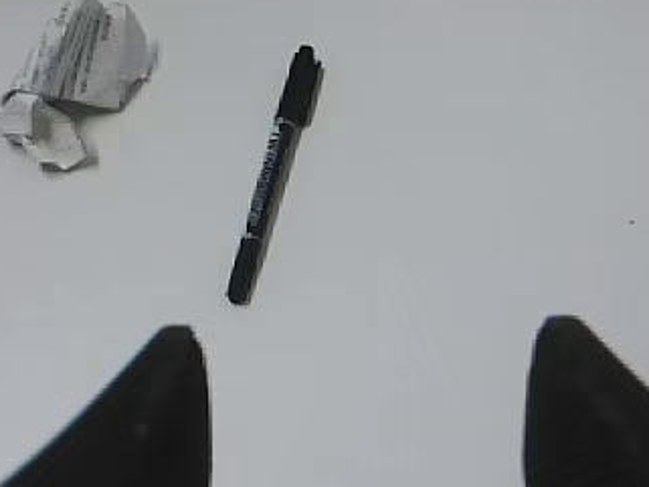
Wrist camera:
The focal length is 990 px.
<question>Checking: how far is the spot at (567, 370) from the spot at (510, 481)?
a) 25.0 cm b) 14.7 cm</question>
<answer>a</answer>
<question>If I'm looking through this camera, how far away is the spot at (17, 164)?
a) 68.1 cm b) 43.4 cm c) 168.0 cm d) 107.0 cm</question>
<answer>b</answer>
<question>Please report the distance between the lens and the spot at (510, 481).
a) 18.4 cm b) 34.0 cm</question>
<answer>b</answer>
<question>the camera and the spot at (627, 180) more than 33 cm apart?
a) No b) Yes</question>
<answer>b</answer>
